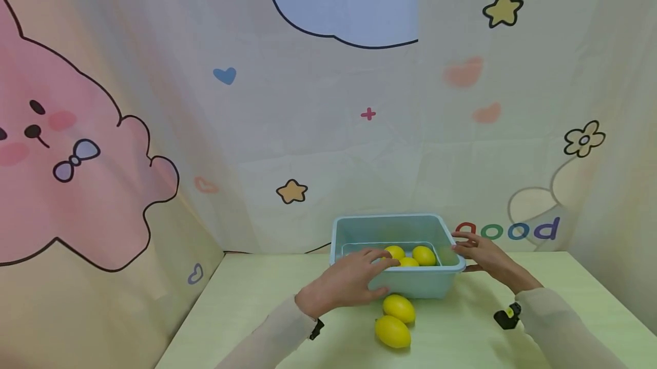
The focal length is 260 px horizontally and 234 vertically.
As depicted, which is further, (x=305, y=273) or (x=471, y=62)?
(x=305, y=273)

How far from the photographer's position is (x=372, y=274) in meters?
0.433

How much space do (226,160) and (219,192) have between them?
113mm

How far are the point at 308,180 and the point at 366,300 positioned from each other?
385 millimetres

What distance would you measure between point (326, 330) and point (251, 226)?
37.5 centimetres

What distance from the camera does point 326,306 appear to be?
0.396 meters

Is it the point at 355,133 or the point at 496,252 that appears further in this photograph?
the point at 355,133

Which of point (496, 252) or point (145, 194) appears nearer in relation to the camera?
point (496, 252)

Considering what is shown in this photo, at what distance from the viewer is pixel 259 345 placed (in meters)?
0.374

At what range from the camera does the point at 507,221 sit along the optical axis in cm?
71.0

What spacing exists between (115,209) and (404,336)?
655 millimetres

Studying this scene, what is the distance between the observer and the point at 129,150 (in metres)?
0.570

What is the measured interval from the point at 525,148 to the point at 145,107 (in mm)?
914

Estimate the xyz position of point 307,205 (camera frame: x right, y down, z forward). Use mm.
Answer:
(-48, 65, 752)

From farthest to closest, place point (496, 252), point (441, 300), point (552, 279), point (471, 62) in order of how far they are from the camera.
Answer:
point (552, 279) > point (441, 300) > point (471, 62) > point (496, 252)

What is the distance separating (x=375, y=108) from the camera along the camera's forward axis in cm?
62.3

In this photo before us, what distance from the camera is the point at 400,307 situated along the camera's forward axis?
57.7 cm

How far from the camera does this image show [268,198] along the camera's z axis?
74.1 centimetres

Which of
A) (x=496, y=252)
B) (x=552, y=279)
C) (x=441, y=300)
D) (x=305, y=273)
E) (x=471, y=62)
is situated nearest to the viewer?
(x=496, y=252)

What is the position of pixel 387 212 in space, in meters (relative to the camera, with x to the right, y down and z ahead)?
(0.178, 0.087, 0.746)

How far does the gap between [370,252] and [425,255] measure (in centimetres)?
32.8

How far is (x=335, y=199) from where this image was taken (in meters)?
0.741

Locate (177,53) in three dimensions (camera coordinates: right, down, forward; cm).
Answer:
(-32.2, -32.2, 57.8)
